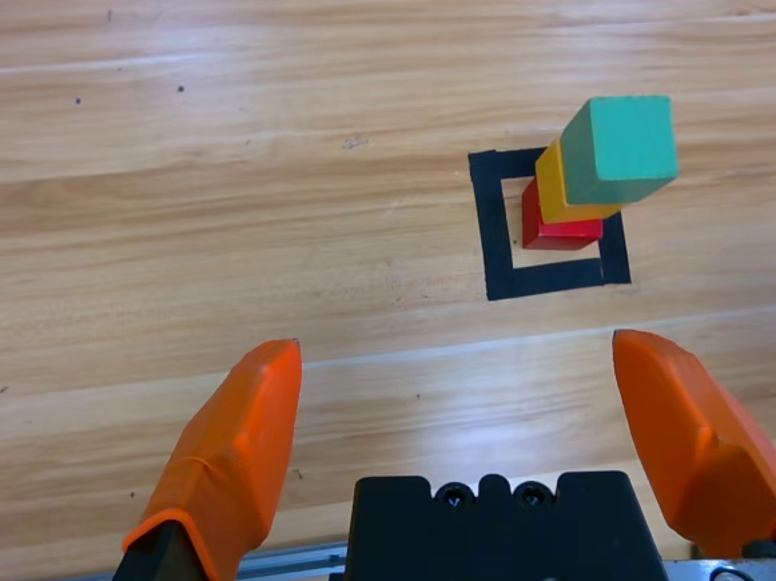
> Does dragging the red cube near column 577, row 234 rightward take it away from the middle of the image?
A) yes
B) no
A) yes
> Where, right or left, would the yellow cube near column 556, row 210 be in a top-bottom flipped copy of the picture?
A) right
B) left
A) right
